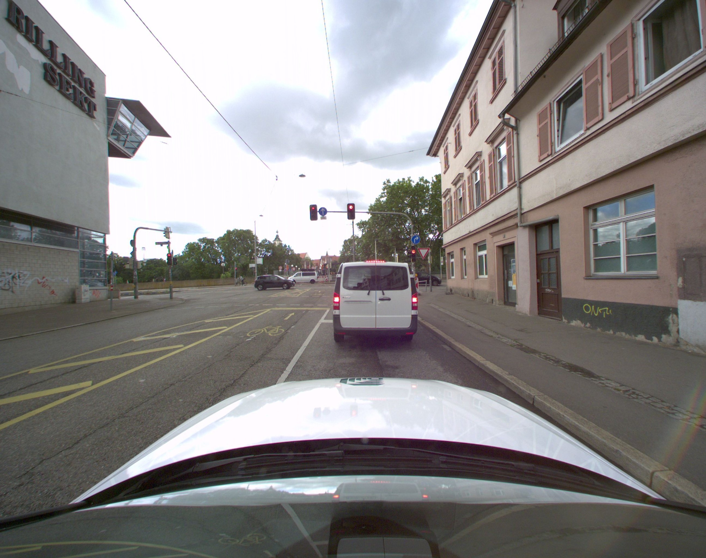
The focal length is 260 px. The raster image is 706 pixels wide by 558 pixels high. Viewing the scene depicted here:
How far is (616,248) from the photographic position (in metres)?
6.19

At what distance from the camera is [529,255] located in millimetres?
9010

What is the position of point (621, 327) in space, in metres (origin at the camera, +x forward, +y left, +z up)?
(5.90, -5.89, -1.10)

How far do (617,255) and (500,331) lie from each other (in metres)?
3.09

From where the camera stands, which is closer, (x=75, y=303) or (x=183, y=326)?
(x=183, y=326)

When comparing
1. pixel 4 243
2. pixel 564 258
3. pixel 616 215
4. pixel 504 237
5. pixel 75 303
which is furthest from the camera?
pixel 75 303

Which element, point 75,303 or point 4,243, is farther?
point 75,303

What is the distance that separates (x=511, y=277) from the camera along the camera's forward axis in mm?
10905

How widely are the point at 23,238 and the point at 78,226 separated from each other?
7.70 feet

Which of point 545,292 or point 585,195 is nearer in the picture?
point 585,195

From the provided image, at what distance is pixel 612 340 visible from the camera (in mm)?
5554

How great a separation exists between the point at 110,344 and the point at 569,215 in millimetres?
12187

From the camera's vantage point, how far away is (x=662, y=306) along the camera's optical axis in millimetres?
5117

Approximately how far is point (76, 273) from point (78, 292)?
1351 mm

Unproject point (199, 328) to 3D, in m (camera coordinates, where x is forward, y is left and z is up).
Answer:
(7.82, 4.68, -1.51)

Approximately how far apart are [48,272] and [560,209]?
2430 centimetres

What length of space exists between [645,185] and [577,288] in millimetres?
2721

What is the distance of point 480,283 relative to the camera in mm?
13171

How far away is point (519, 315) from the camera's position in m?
8.98

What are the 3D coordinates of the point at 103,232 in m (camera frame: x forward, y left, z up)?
(17.61, 16.98, 2.97)

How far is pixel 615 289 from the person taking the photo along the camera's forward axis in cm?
603

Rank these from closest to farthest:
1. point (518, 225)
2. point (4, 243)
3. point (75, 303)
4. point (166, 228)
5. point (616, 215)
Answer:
point (616, 215), point (518, 225), point (4, 243), point (75, 303), point (166, 228)

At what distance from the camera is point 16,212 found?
12246mm
